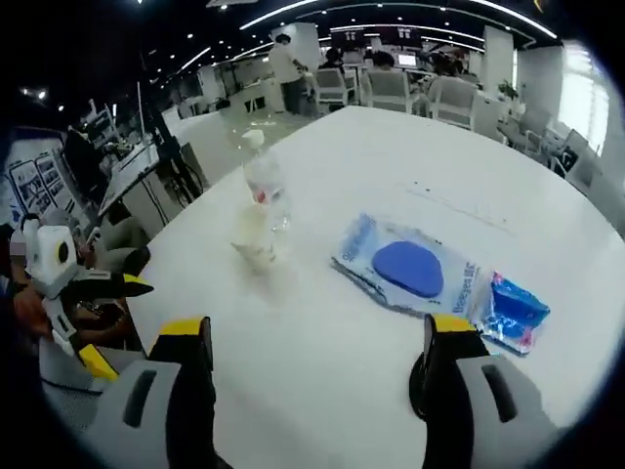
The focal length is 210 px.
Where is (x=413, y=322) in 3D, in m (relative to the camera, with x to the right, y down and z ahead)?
(0.126, 0.119, 0.228)

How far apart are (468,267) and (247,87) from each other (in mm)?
5358

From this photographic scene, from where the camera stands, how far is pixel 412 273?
26.2 cm

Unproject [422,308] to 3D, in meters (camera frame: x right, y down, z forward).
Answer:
(0.138, 0.100, 0.230)

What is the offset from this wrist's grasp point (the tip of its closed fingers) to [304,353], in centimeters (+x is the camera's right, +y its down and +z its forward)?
(-2.6, 9.6, 9.7)

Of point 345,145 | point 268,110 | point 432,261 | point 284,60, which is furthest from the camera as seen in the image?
point 268,110

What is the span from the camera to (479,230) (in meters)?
0.303

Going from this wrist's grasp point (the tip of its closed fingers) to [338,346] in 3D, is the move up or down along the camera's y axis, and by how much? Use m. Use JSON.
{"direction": "down", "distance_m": 0.087}

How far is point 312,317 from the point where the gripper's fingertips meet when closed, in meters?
0.143

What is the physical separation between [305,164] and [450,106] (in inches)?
75.78

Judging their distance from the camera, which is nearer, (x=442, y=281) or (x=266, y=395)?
(x=266, y=395)

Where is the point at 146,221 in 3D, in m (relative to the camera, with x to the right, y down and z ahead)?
(-1.464, -0.086, 1.345)

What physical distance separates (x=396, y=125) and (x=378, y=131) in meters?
0.106

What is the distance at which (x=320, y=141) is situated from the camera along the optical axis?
2.018 feet

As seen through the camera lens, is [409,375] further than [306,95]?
No

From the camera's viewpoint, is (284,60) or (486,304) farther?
(284,60)

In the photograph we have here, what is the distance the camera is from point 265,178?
0.294 m

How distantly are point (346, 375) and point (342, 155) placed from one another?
501 mm

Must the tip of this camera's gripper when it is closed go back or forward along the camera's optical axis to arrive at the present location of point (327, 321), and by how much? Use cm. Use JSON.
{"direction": "forward", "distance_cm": 12.2}

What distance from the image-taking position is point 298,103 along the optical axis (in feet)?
10.156

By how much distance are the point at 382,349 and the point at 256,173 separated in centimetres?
29.5

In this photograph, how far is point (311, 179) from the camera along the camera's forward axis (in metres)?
0.471

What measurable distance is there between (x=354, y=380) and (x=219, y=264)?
0.934 ft

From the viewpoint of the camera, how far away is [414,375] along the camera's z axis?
0.576 ft

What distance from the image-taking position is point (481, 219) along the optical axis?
0.318 meters

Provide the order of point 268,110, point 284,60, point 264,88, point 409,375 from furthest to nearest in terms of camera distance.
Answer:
1. point 268,110
2. point 264,88
3. point 284,60
4. point 409,375

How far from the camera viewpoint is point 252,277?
1.020 feet
